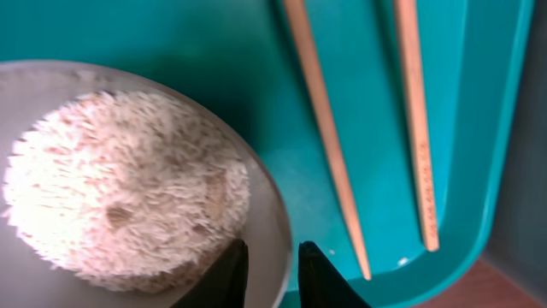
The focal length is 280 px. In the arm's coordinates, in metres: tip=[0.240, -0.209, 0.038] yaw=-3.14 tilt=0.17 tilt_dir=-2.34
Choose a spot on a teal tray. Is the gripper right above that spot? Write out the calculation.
Teal tray: pixel (208, 46)
Where the gripper would land: (265, 213)
Error right in the image ≈ -0.021 m
Error up in the image ≈ 0.068 m
Image right, in the arm's axes = (cos(yaw), sin(yaw)) = (cos(-3.14), sin(-3.14)) = (-1.000, -0.002)
Image up, in the arm's axes = (-sin(yaw), cos(yaw)) = (0.002, -1.000)
Move = error right × image right + error up × image up = -0.021 × (-1.000, -0.002) + 0.068 × (0.002, -1.000) = (0.021, -0.068) m
Target = tip + move = (0.240, -0.209) + (0.021, -0.068) = (0.261, -0.277) m
Length of the move = √(0.021² + (-0.068)²) = 0.071 m
Lined up (within 0.02 m)? 0.071 ≥ 0.02, so no
